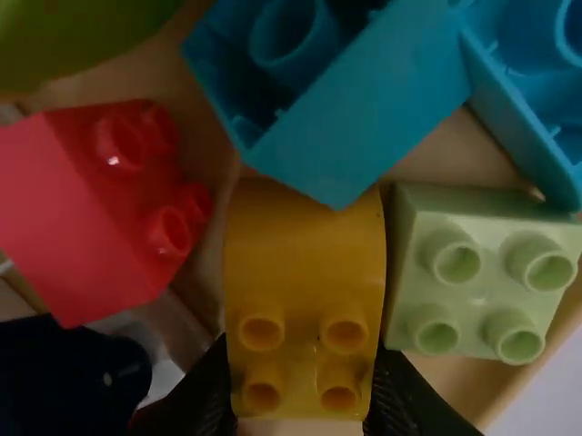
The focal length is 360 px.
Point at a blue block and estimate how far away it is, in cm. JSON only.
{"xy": [373, 109], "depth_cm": 5.2}
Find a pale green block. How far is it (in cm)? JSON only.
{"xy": [482, 273], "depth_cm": 6.5}
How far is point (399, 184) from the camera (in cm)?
7.7
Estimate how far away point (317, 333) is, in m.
0.067
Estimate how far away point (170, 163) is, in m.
0.074
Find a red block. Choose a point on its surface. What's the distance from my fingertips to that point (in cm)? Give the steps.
Where the fingertips would meet: at (300, 350), depth ≈ 9.5 cm
Red block: at (101, 201), depth ≈ 5.1 cm
Ahead = object depth - fingertip depth = 5.1 - 9.5 = -4.4 cm
Right of the fingertips ≈ -2.9 cm
Down from the fingertips ≈ -3.7 cm
Straight-line distance = √(ahead² + right² + down²) = √((-4.4)² + (-2.9)² + (-3.7)²) = 6.4 cm
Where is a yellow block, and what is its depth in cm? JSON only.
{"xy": [305, 291], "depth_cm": 6.4}
